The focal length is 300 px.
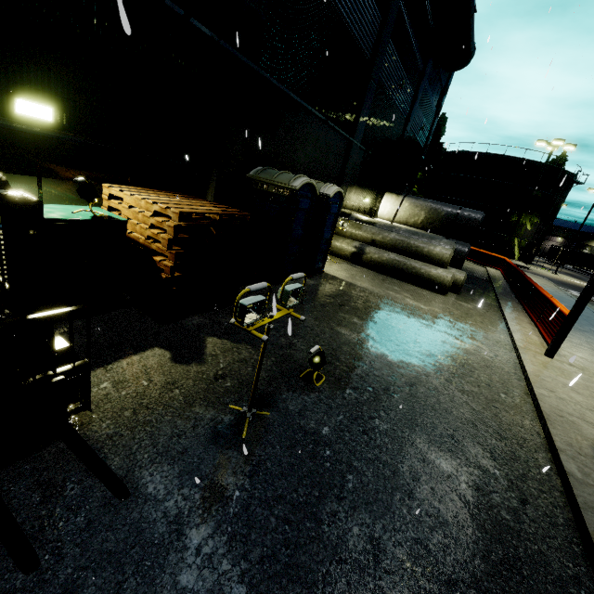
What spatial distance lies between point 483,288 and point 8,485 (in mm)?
18319

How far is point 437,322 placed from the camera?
28.8 ft

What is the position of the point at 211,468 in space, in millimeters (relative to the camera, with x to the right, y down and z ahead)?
(-850, 1696, 2941)

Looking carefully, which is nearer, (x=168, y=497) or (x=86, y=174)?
(x=168, y=497)

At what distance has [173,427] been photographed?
327 centimetres

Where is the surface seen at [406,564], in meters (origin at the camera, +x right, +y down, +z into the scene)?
(0.94, 2.30, 2.55)

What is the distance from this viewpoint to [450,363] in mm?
6422

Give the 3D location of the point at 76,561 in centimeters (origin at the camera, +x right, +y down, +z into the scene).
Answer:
(-154, 185, 207)

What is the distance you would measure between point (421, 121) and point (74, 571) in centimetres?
2766

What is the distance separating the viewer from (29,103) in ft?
13.8

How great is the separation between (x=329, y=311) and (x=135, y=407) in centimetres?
501

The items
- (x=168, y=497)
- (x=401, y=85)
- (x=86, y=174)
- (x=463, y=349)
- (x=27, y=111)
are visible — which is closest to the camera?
(x=168, y=497)

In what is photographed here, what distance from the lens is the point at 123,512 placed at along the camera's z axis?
241 centimetres

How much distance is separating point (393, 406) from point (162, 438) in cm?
321

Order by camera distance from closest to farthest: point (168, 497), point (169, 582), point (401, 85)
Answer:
point (169, 582), point (168, 497), point (401, 85)

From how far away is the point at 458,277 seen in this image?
41.9 ft

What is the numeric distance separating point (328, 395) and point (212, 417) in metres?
1.72

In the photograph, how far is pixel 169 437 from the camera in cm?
315

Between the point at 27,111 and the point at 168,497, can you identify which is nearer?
the point at 168,497

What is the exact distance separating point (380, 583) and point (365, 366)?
330 cm

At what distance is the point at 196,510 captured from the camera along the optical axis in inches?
101

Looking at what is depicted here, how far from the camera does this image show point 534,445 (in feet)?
14.7
